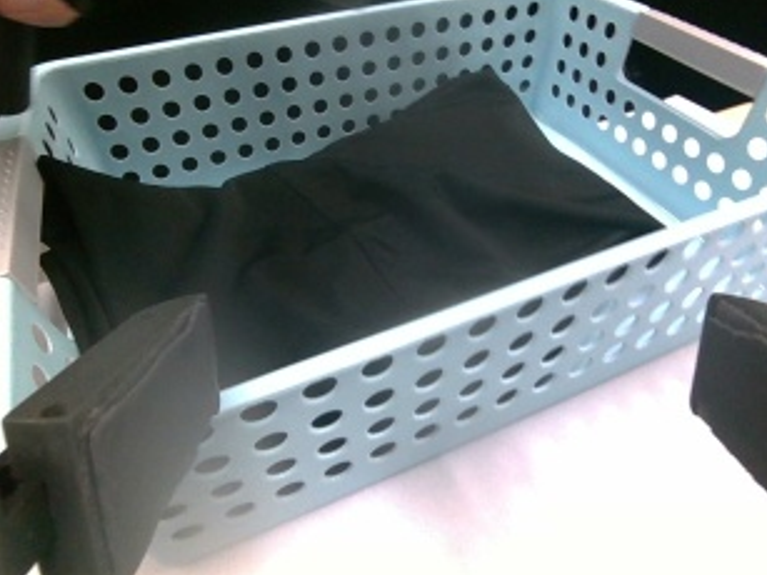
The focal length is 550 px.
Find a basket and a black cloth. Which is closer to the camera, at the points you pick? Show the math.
Basket: at (241, 98), depth ≈ 28.1 cm
Black cloth: at (361, 236), depth ≈ 23.7 cm
Compare the depths: 23.7 < 28.1
Closer to the camera: black cloth
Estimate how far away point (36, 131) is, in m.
0.207
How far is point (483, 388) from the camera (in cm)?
16.9
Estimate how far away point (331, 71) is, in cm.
29.2
